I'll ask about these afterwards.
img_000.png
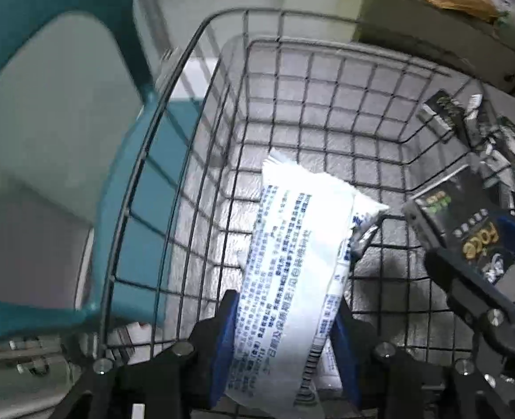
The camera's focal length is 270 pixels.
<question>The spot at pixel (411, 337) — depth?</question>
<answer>0.18 m</answer>
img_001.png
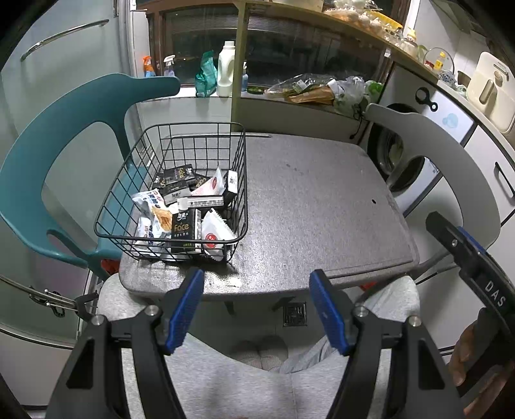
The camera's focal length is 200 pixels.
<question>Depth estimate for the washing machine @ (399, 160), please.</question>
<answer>0.46 m</answer>
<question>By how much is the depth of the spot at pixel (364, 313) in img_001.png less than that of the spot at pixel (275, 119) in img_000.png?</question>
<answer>0.17 m</answer>
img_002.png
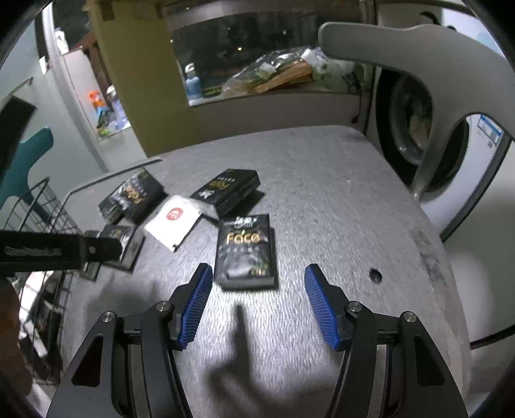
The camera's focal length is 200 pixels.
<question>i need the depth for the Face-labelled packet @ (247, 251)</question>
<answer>0.14 m</answer>
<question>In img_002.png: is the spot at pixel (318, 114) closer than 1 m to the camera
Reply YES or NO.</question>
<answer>YES</answer>
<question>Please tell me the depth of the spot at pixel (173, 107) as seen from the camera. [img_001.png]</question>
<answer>0.92 m</answer>
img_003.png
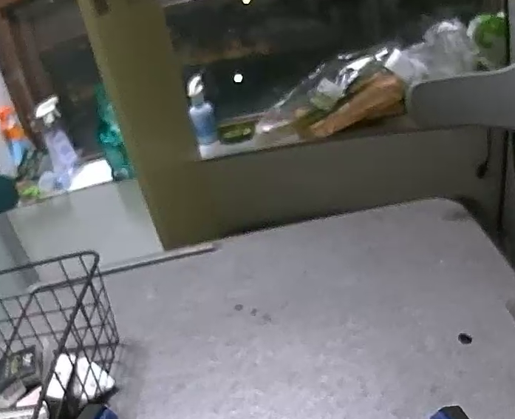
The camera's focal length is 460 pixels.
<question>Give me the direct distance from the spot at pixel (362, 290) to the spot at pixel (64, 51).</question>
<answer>0.99 m</answer>
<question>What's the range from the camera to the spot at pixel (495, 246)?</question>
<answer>0.48 m</answer>
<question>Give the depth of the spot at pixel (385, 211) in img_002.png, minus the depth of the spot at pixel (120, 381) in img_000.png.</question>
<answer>0.11 m</answer>
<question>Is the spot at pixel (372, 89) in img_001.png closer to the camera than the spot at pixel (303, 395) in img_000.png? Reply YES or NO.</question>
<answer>NO</answer>
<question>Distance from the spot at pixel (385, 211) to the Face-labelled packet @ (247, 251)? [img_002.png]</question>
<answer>0.14 m</answer>
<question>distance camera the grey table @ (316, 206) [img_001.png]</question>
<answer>0.39 m</answer>
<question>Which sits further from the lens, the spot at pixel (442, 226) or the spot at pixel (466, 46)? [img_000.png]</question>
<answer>the spot at pixel (466, 46)</answer>
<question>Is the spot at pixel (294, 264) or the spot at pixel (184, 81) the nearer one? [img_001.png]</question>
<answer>the spot at pixel (294, 264)</answer>
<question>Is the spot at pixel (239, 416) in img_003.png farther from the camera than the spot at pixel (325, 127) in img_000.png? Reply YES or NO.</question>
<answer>YES</answer>
